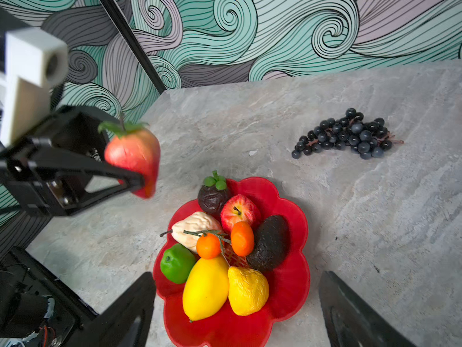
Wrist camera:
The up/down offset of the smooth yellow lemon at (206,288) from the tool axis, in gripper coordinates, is 16.8 cm down.
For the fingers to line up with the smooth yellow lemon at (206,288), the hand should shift 3.9 cm left.
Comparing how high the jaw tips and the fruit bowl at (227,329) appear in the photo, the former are higher.
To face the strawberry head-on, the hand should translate 9.4 cm left and 2.1 cm up.
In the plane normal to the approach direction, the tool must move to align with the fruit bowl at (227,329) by 1.0 cm left and 20.3 cm down.
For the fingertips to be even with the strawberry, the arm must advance 10.9 cm.
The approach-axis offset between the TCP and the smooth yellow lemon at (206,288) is 11.0 cm.
